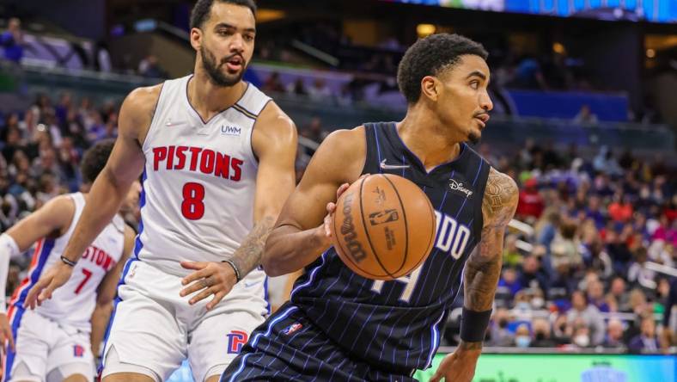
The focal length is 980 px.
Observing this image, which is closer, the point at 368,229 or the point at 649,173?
the point at 368,229

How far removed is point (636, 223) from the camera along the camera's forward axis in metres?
18.8

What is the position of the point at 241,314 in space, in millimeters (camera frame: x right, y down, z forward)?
(-437, 558, 4430)

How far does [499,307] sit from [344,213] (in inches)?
354

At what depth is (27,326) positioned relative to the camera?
238 inches

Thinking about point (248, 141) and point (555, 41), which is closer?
point (248, 141)

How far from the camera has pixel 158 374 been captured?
4.23 m

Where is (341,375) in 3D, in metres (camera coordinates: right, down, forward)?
(0.01, 0.68, 3.60)

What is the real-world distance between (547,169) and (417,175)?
1810cm

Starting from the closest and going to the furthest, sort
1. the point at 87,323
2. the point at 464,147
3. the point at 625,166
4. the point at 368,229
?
the point at 368,229, the point at 464,147, the point at 87,323, the point at 625,166

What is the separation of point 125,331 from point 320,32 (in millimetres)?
25337

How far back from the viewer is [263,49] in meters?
26.3

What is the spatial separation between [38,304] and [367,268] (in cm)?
236

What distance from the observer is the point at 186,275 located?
451cm

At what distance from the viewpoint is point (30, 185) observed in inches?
460

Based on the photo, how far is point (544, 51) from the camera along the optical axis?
1308 inches

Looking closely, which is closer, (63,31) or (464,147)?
(464,147)

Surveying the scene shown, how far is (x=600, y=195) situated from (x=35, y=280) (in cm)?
1654

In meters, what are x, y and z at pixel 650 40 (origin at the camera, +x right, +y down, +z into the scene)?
(11.33, -5.47, 35.50)

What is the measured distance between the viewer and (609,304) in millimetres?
12984

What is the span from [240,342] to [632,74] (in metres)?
29.3

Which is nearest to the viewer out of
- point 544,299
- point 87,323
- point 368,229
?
point 368,229

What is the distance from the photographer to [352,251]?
3260mm
